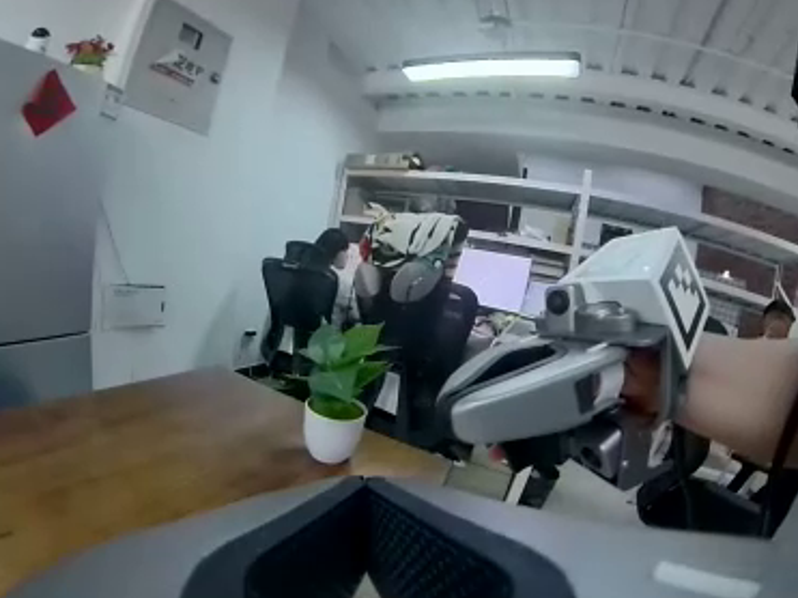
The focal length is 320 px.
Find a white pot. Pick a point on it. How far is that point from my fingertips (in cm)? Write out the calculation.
Where the fingertips would meet: at (383, 471), depth ~ 11.0 cm
White pot: at (330, 442), depth ~ 46.7 cm
Forward = object depth - fingertip depth = 46.7 - 11.0 = 35.7 cm
Right of the fingertips ~ -5.5 cm
Down from the fingertips ~ 12.6 cm
Total distance = sqrt(forward**2 + right**2 + down**2) = sqrt(35.7**2 + (-5.5)**2 + 12.6**2) = 38.3 cm
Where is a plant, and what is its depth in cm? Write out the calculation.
Position in the image: (343, 368)
Edge pixels: (310, 371), (386, 371)
Size in pixels = 386 - 310 = 76 px
Physical size ~ 11.6 cm
Distance = focal length * physical size / size in pixels = 320 * 11.6 / 76 = 48.8 cm
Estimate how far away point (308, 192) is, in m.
2.463
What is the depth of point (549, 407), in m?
0.151
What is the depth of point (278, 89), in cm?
191.2
